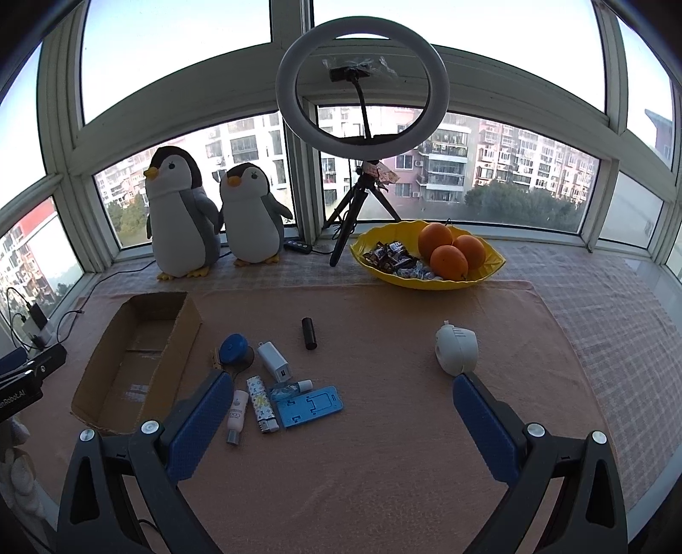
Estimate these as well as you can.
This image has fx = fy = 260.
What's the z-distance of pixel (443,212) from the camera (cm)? roughly 60.7 centimetres
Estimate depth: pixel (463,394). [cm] roughly 9.5 centimetres
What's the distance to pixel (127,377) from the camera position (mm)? roughly 320 millimetres
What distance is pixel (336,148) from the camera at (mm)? roughly 388 millimetres
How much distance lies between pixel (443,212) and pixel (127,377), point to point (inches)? roughly 30.2 inches
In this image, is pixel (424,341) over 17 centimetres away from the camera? yep
